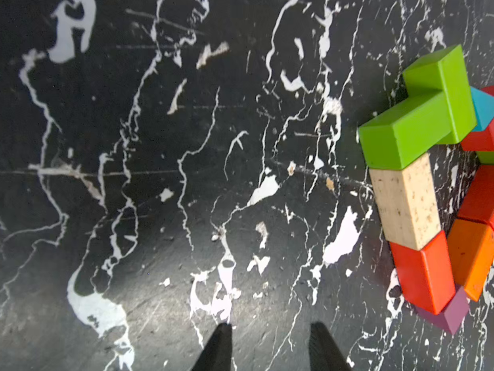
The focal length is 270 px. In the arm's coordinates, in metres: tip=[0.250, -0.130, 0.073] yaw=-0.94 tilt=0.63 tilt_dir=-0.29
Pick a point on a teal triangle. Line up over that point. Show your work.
Teal triangle: pixel (488, 104)
Spot straight below the gripper: (217, 274)
Error right in the picture ≈ 0.216 m
Error up in the picture ≈ 0.100 m
Picture right, in the arm's axes = (cos(yaw), sin(yaw)) = (cos(-0.94), sin(-0.94)) = (0.590, -0.808)
Picture up, in the arm's axes = (-sin(yaw), cos(yaw)) = (0.808, 0.590)
Move = error right × picture right + error up × picture up = 0.216 × (0.590, -0.808) + 0.100 × (0.808, 0.590) = (0.208, -0.116) m
Goal = tip + move = (0.250, -0.130) + (0.208, -0.116) = (0.458, -0.246) m
Distance to move = √(0.208² + (-0.116)²) = 0.238 m
Already lined up (within 0.02 m)? 0.238 ≥ 0.02, so no
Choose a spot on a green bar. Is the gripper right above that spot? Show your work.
Green bar: pixel (406, 130)
Spot straight below the gripper: (217, 274)
Error right in the picture ≈ 0.115 m
Error up in the picture ≈ 0.076 m
Picture right, in the arm's axes = (cos(yaw), sin(yaw)) = (cos(-0.94), sin(-0.94)) = (0.590, -0.808)
Picture up, in the arm's axes = (-sin(yaw), cos(yaw)) = (0.808, 0.590)
Move = error right × picture right + error up × picture up = 0.115 × (0.590, -0.808) + 0.076 × (0.808, 0.590) = (0.129, -0.048) m
Goal = tip + move = (0.250, -0.130) + (0.129, -0.048) = (0.379, -0.178) m
Distance to move = √(0.129² + (-0.048)²) = 0.138 m
Lined up (within 0.02 m)? 0.138 ≥ 0.02, so no
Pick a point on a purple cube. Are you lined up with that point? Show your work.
Purple cube: pixel (449, 320)
Spot straight below the gripper: (217, 274)
Error right in the picture ≈ 0.182 m
Error up in the picture ≈ -0.063 m
Picture right, in the arm's axes = (cos(yaw), sin(yaw)) = (cos(-0.94), sin(-0.94)) = (0.590, -0.808)
Picture up, in the arm's axes = (-sin(yaw), cos(yaw)) = (0.808, 0.590)
Move = error right × picture right + error up × picture up = 0.182 × (0.590, -0.808) + (-0.063) × (0.808, 0.590) = (0.056, -0.184) m
Goal = tip + move = (0.250, -0.130) + (0.056, -0.184) = (0.306, -0.314) m
Distance to move = √(0.056² + (-0.184)²) = 0.192 m
Lined up (within 0.02 m)? 0.192 ≥ 0.02, so no
